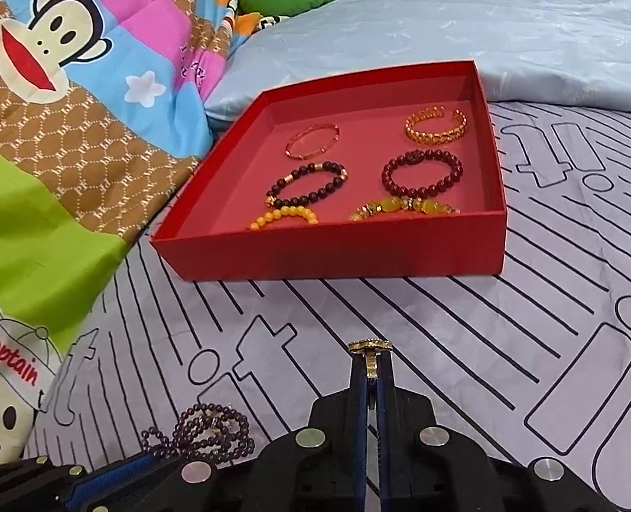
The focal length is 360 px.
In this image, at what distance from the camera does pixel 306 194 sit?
1.010ft

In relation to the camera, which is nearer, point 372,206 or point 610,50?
point 372,206

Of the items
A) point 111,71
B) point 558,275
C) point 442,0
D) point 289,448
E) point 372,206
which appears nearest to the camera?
point 289,448

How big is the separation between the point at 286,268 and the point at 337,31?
50.5cm

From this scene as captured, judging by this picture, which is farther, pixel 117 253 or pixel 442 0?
pixel 442 0

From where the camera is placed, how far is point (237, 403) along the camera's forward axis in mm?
200

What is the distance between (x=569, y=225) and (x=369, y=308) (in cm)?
14.4

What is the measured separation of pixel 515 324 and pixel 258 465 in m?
0.157

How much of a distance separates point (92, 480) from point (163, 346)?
14.6 cm

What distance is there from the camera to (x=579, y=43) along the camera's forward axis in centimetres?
31.9

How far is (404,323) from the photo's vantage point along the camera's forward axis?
7.75 inches

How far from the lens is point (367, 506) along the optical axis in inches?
5.49

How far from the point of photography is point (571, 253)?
0.185 meters

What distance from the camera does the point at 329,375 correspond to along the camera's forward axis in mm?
192

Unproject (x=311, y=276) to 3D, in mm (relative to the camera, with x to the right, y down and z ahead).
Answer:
(-3, 13, 239)

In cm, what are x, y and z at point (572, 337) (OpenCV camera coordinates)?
(13.2, 4.2, 15.3)

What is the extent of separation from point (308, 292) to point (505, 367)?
129 millimetres

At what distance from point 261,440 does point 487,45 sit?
1.530 feet

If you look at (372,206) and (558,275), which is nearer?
(558,275)

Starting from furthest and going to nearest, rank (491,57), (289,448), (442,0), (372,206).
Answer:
(442,0) > (491,57) > (372,206) > (289,448)

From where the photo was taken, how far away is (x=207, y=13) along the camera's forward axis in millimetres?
623

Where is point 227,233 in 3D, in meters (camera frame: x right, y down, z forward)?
(-0.055, -0.014, 0.224)

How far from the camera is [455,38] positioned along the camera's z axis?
396 millimetres
